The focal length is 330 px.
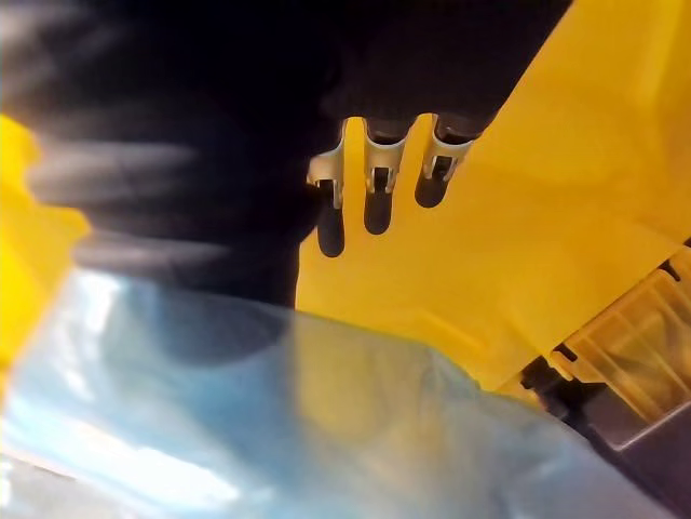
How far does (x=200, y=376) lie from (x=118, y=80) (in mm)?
52

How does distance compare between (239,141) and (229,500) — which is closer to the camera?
(239,141)

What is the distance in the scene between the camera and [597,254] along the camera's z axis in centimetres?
20.1

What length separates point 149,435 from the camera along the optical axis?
7.0 cm

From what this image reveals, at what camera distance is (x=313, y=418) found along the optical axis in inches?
6.16

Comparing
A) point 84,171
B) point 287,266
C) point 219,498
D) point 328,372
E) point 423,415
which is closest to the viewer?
point 84,171

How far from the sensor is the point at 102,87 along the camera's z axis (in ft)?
0.11

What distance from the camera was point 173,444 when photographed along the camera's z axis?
75 mm

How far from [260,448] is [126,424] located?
0.121 ft

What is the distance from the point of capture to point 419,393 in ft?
0.52

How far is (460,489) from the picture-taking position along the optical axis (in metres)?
0.18

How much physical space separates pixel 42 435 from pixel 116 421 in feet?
0.09

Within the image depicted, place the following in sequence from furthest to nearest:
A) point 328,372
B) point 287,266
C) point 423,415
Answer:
point 423,415, point 328,372, point 287,266

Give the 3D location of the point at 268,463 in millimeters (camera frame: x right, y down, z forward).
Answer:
(-20, 56, 95)

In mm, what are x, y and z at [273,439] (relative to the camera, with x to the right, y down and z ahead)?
(-18, 47, 91)

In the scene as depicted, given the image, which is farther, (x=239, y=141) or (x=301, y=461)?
(x=301, y=461)

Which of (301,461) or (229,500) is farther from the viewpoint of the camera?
(301,461)

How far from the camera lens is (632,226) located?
0.637 ft

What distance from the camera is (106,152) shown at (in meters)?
0.04

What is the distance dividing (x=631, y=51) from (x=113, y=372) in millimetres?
254

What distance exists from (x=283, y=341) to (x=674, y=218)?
24.6 centimetres

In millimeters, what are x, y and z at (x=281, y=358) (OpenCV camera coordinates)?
(-12, 18, 68)

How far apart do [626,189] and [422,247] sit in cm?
12.0
